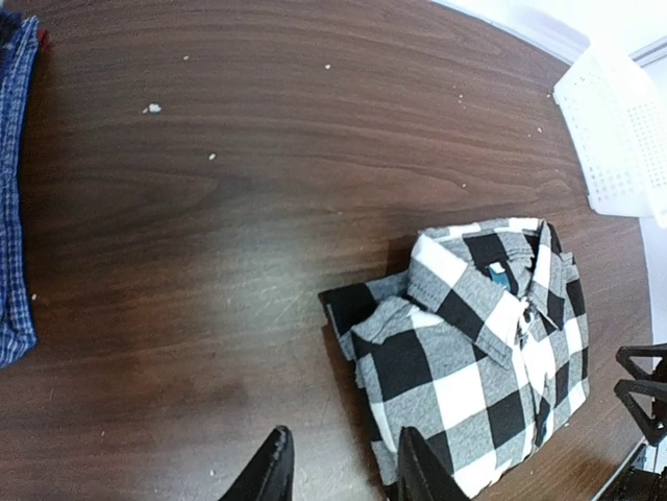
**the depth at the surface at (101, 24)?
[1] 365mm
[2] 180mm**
2

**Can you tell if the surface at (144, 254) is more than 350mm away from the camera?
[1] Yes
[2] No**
2

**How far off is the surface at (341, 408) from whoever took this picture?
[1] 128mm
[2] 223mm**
2

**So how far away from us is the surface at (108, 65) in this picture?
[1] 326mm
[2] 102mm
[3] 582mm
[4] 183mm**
4

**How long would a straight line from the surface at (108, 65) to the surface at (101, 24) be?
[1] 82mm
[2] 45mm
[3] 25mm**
2

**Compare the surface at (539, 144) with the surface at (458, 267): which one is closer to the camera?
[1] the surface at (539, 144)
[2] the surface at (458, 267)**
2

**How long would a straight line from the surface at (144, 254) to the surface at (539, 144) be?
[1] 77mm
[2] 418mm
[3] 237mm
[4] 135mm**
2

